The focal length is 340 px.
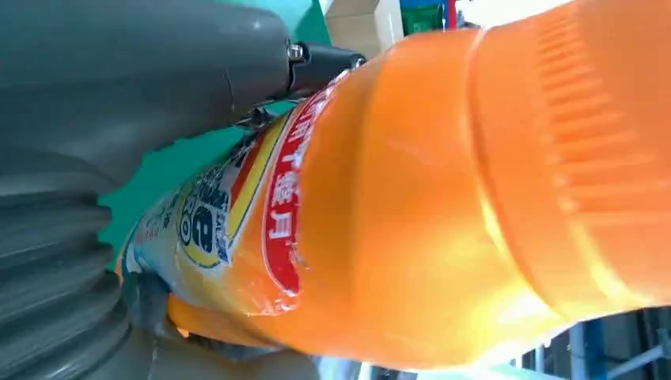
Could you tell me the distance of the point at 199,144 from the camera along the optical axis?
46.2 centimetres

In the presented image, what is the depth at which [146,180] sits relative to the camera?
39.3 centimetres

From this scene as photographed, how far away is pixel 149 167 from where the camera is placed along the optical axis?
396 mm

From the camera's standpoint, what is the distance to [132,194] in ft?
1.24

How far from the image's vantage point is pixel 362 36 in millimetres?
774

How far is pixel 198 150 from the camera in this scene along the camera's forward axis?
1.511 ft

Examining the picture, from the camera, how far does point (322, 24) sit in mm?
727

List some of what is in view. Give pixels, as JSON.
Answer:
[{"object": "bottle", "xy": [411, 205]}]

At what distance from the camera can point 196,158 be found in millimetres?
459
